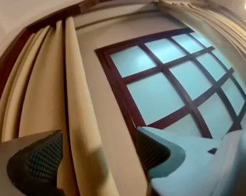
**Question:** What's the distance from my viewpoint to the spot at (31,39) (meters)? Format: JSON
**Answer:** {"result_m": 0.269}

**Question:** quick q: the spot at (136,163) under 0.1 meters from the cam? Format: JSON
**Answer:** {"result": false}

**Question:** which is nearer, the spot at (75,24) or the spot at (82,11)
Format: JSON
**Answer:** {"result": "spot at (82,11)"}

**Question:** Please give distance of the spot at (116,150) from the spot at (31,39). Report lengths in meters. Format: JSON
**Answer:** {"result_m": 0.661}

